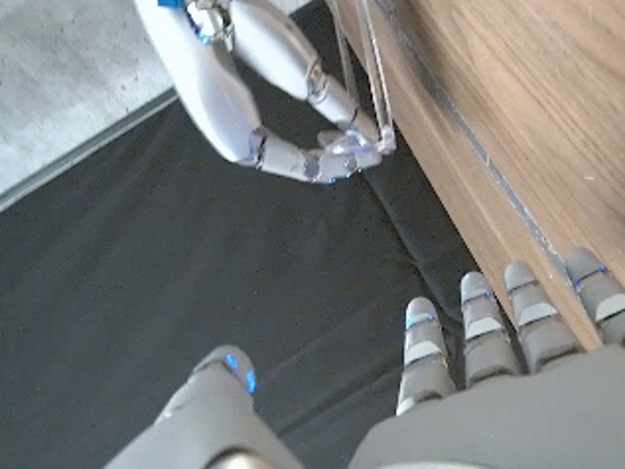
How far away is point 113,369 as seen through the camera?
0.767m

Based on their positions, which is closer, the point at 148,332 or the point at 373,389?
the point at 373,389

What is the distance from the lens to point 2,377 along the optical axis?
2.835ft

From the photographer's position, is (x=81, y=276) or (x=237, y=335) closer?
(x=237, y=335)

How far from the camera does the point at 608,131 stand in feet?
0.542

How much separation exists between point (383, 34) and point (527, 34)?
1.178ft

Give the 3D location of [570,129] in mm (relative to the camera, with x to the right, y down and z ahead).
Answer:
(125, -48, 195)

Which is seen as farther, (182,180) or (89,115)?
(89,115)

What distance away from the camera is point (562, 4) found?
165 millimetres

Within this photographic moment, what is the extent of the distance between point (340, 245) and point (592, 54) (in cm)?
55.1

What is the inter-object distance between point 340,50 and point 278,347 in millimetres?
551

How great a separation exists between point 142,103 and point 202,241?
1.527 feet

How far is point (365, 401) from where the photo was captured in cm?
55.7

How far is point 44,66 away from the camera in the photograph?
1085mm

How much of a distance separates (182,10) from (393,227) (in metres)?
0.436

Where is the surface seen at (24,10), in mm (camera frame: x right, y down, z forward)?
(-513, -378, 1015)

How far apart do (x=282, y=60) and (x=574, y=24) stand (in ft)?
0.610

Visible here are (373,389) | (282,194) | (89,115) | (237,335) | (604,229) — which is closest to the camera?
(604,229)

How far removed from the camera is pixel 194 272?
80.0 centimetres

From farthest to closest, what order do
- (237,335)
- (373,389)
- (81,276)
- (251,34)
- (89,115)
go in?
(89,115) > (81,276) > (237,335) > (373,389) > (251,34)

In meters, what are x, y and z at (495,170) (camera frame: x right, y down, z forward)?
(0.146, -0.048, 0.332)

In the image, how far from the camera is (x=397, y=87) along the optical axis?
60.3cm

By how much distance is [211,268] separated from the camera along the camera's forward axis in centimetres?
78.7
